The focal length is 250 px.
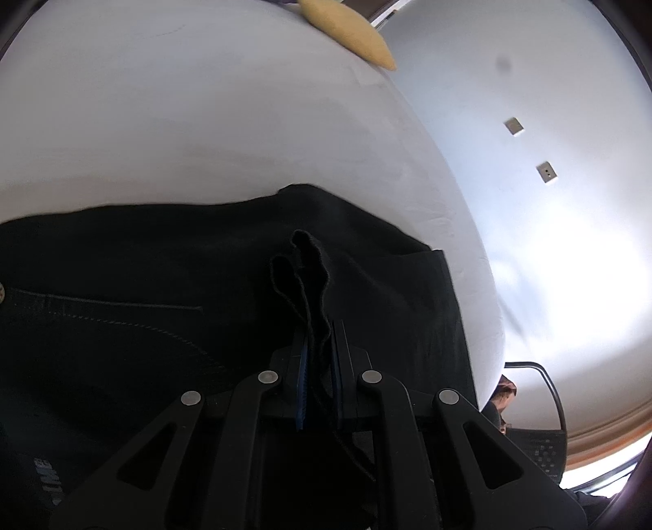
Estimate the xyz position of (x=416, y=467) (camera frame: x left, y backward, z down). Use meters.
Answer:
(-0.021, -0.039, 0.045)

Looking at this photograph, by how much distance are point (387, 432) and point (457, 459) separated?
21 mm

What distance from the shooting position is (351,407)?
0.07 metres

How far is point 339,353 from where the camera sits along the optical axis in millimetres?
96

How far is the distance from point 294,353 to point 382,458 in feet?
0.19

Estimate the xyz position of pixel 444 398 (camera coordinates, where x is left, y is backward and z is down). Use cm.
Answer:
(-4.0, -6.5, 4.3)

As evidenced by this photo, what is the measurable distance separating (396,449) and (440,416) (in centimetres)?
2.2

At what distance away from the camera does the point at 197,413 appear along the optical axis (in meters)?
0.06

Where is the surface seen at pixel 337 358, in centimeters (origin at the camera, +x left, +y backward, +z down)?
(-0.7, -9.4, 3.7)

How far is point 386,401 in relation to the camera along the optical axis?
66 mm

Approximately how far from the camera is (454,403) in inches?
2.46

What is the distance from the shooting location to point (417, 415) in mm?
65

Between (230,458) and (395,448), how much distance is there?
0.04 metres

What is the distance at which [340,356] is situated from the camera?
3.70 inches

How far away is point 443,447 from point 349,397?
0.04 meters

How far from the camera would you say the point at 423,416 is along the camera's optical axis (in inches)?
2.54

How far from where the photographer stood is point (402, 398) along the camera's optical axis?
2.62 inches

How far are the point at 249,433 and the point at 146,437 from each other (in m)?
0.03
